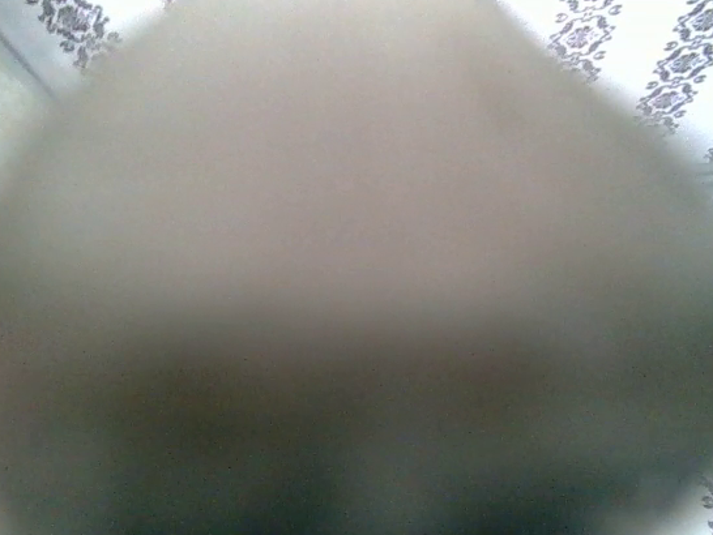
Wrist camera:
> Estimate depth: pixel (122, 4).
511 mm
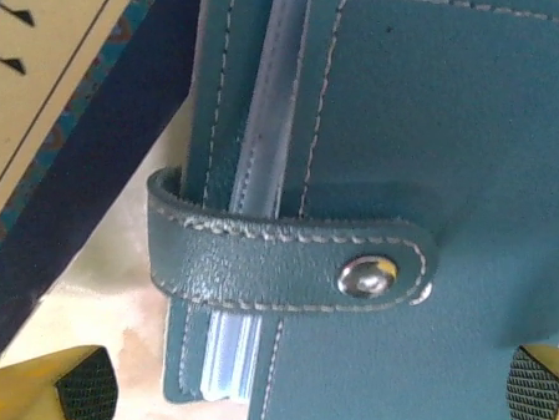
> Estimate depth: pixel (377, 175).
75 mm
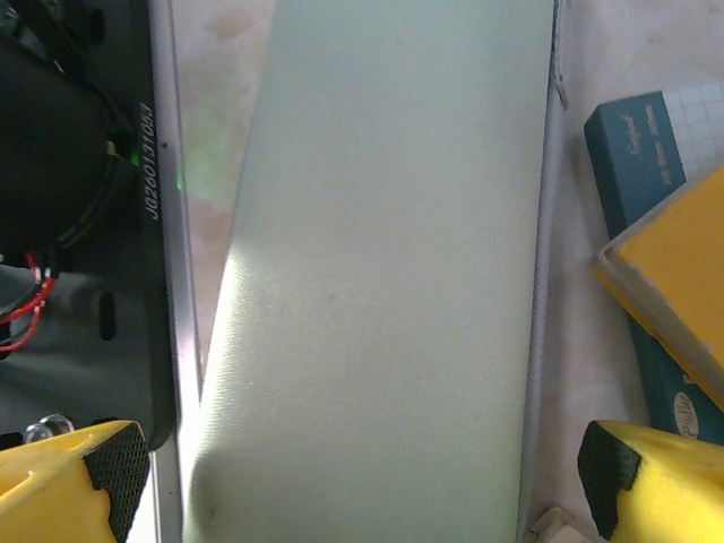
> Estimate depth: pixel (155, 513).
139 mm
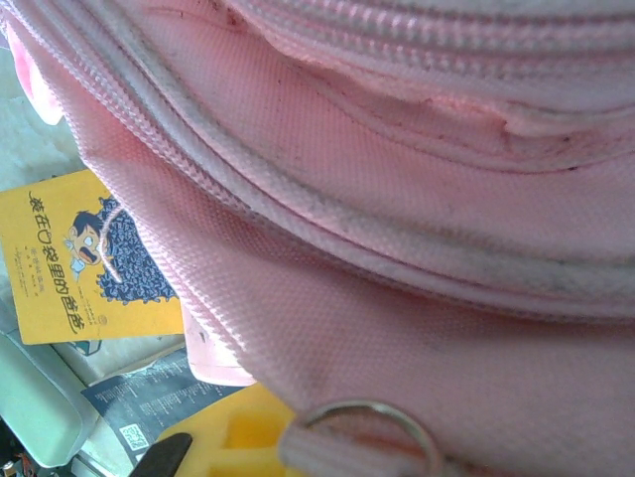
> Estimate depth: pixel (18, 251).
352 mm
